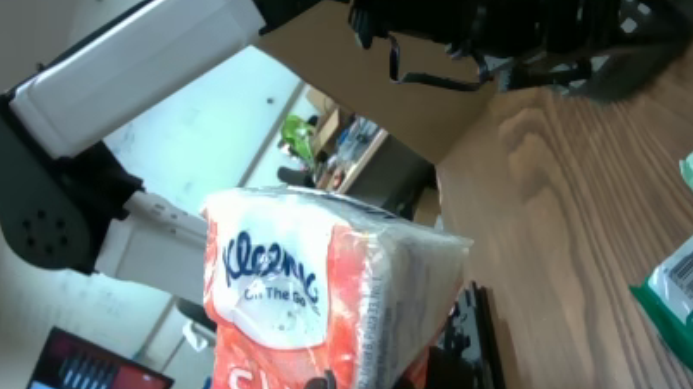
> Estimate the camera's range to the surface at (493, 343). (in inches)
Roughly 21.3 in from the viewpoint.
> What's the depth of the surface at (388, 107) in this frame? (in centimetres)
Close to 93.5 cm.
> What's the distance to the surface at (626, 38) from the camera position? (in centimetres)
About 33.9 cm.
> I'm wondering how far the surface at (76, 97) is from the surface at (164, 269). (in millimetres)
My estimate is 136 mm.
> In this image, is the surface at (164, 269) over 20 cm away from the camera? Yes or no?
Yes
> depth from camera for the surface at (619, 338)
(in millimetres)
Close to 404 mm.
